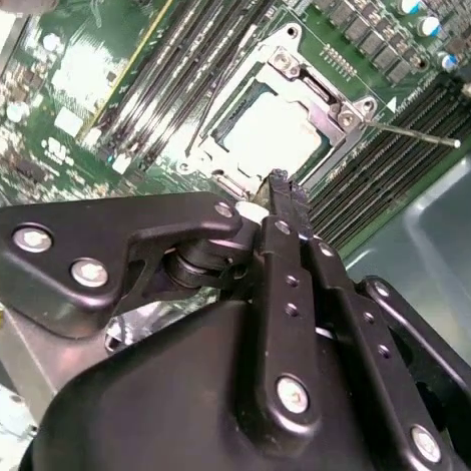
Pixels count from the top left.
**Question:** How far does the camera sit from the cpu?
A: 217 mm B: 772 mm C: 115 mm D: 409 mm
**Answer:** A

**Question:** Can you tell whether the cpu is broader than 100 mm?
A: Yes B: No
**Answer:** B

